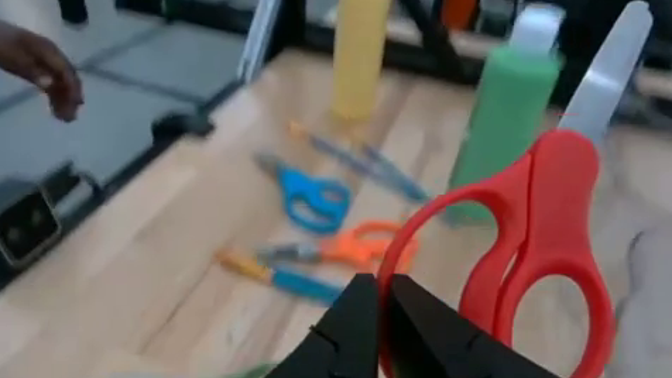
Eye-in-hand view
> Find how much deeper pixel (211,209) is than pixel (182,279) in this image.
0.060 metres
> Is the separation between pixel (44,179) and the camera under 0.6 metres? Write 1 for yes and 0 for no.
1
> closest to cam between pixel (259,137) and pixel (499,6)?
pixel (259,137)
